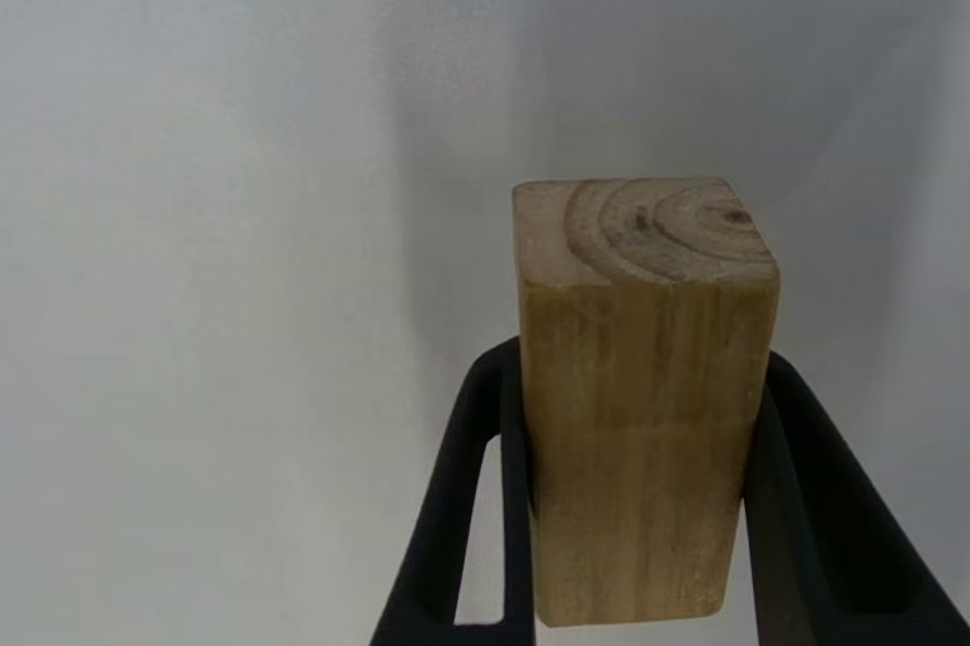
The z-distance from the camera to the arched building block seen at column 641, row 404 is 9.8 centimetres.
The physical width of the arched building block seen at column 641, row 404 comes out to 2.8 centimetres.
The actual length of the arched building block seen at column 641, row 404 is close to 6.3 centimetres.
